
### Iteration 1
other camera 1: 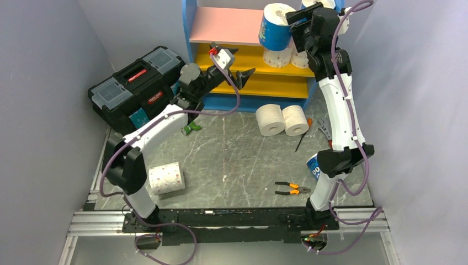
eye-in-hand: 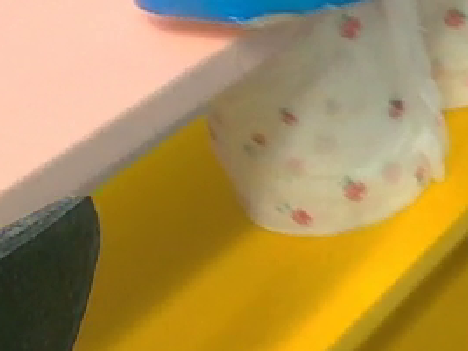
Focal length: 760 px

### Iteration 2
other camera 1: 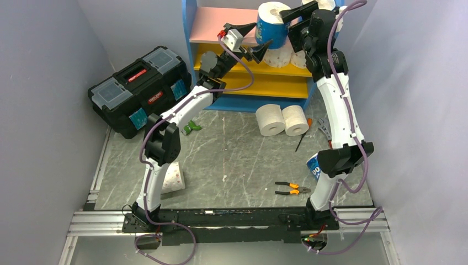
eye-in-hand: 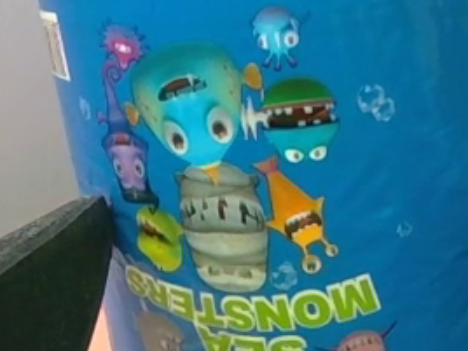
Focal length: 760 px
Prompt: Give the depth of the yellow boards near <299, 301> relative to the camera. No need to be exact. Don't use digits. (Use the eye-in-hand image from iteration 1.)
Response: Thirty-two centimetres

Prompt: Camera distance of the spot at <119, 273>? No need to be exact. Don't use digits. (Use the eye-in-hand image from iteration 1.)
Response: Thirty-seven centimetres

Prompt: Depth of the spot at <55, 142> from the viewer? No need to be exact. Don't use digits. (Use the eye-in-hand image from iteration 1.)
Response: Twenty-one centimetres

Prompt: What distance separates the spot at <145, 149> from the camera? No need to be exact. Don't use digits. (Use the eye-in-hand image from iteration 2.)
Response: Fourteen centimetres

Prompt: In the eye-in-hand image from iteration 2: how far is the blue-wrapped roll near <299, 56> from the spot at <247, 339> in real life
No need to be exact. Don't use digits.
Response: Six centimetres

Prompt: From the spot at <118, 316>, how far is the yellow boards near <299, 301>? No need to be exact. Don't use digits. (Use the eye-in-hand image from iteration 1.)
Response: Eight centimetres

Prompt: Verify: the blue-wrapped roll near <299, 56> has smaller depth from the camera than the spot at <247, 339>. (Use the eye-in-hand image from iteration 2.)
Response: Yes

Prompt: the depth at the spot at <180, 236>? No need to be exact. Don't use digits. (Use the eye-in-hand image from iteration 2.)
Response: Fourteen centimetres

